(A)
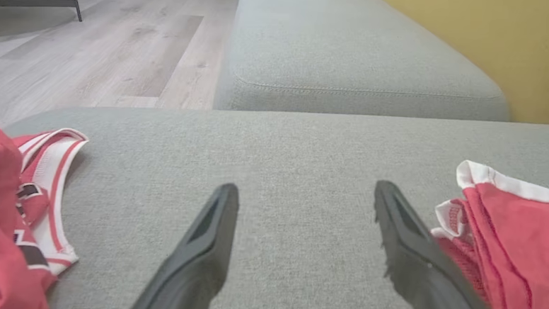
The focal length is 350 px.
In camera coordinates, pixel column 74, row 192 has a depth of 287 mm.
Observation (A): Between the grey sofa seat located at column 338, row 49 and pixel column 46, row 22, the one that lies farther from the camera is pixel column 46, row 22.
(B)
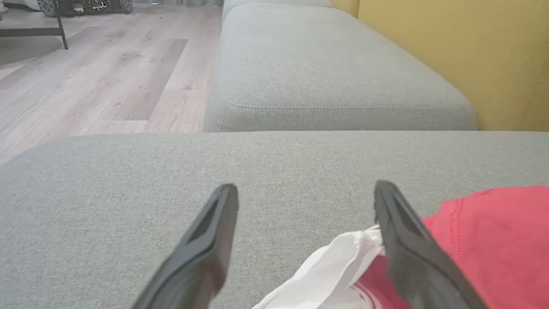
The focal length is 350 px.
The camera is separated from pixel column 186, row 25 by 2768 mm.
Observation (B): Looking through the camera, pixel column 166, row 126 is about 1293 mm away.
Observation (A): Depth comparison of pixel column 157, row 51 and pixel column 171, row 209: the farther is pixel column 157, row 51.
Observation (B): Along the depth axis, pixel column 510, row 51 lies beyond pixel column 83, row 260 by 390 mm.
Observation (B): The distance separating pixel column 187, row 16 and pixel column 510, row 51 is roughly 2929 mm.
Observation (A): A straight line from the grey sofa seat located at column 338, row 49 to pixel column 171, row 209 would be 523 mm long.
